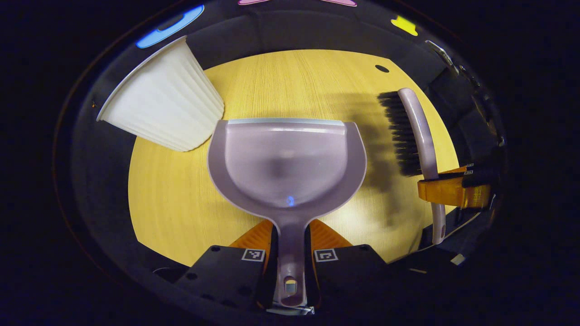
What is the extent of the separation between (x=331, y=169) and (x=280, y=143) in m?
0.064

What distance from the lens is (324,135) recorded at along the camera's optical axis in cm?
15.6

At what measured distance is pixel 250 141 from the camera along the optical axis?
0.155 metres

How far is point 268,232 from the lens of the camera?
102mm

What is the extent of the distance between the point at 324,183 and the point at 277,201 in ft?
0.178

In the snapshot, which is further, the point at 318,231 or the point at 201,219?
the point at 201,219

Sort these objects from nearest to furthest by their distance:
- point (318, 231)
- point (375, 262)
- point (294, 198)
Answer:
point (375, 262) < point (318, 231) < point (294, 198)

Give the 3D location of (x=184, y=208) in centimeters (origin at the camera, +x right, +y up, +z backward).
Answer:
(-16.3, -7.5, -17.2)

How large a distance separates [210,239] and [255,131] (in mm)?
181

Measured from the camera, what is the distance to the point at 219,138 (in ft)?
0.479

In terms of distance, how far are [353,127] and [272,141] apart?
9.7 cm

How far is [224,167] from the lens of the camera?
0.146m

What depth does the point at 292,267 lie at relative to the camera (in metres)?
0.090

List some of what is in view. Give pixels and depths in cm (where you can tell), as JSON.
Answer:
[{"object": "white ribbed garbage bin", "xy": [165, 99]}, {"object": "yellow round table", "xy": [181, 204], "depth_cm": 17.4}, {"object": "lilac dustpan", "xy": [287, 165], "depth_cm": 15.4}, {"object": "small broom", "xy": [419, 135]}]

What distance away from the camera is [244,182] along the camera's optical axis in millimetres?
149

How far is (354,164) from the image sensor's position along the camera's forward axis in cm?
14.7

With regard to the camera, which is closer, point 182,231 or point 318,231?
point 318,231

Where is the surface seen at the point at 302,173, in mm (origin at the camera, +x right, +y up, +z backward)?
(13, -10, -153)
